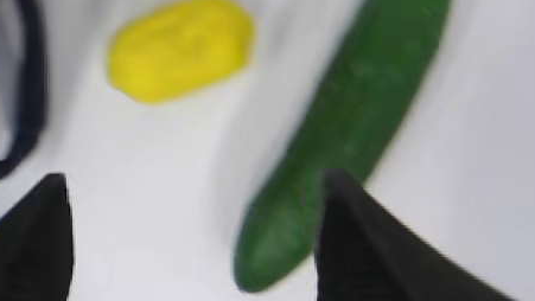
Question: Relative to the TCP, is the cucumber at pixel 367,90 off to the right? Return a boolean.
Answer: True

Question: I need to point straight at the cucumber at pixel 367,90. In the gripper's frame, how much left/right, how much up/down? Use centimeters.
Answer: Right: 7.6 centimeters, then down: 2.7 centimeters.

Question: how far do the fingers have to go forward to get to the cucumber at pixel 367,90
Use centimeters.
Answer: Roughly 11.9 centimeters.

